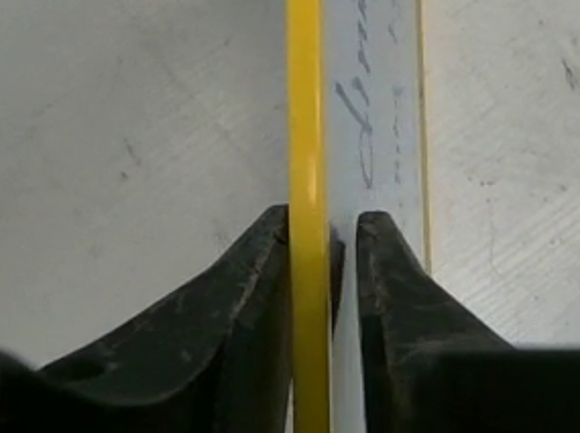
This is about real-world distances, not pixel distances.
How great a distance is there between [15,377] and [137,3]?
0.300m

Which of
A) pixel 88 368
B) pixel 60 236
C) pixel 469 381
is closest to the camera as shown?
pixel 469 381

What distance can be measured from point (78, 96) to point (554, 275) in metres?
0.208

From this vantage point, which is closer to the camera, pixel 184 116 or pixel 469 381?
pixel 469 381

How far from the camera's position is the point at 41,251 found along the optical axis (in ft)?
1.043

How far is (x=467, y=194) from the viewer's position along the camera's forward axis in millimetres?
331

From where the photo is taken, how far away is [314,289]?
12.5 centimetres

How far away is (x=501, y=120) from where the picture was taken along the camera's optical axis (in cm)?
33.2

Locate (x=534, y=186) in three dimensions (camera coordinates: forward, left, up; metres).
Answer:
(0.333, -0.104, 0.013)

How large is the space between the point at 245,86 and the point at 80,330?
11.4 cm

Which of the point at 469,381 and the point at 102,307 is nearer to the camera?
the point at 469,381

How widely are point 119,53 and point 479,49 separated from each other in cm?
14.9

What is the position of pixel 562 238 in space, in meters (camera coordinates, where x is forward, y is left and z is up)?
(0.334, -0.116, -0.010)

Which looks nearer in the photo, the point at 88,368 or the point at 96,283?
the point at 88,368

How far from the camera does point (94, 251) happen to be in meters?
0.319

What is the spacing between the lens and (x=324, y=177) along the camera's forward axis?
0.413ft

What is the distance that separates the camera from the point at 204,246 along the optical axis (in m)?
0.323

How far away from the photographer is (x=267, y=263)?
117 millimetres

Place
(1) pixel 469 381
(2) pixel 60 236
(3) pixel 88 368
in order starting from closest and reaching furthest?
(1) pixel 469 381 → (3) pixel 88 368 → (2) pixel 60 236

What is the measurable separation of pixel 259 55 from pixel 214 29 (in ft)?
0.069

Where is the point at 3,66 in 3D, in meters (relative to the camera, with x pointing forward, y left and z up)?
(0.318, 0.112, 0.059)

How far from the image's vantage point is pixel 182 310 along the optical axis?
0.103 metres

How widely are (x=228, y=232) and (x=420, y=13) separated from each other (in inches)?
4.76
